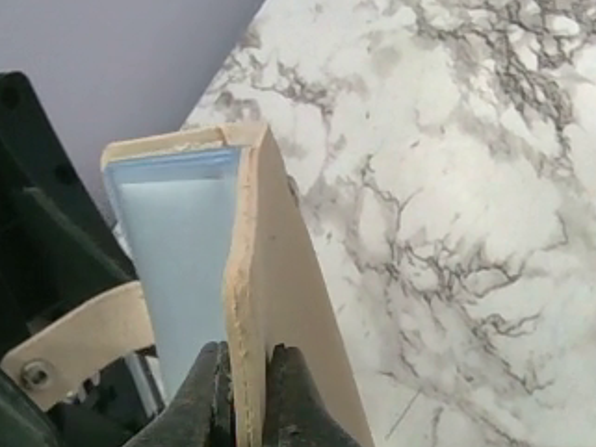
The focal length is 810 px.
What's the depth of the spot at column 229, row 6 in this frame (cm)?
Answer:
73.2 cm
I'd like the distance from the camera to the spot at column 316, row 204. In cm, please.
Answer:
51.1 cm
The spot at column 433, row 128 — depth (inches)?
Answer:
18.1 in
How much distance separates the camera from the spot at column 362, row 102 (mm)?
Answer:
518 mm
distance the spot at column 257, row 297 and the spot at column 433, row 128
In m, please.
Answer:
0.340 m
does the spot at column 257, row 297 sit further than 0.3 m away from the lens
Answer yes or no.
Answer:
No
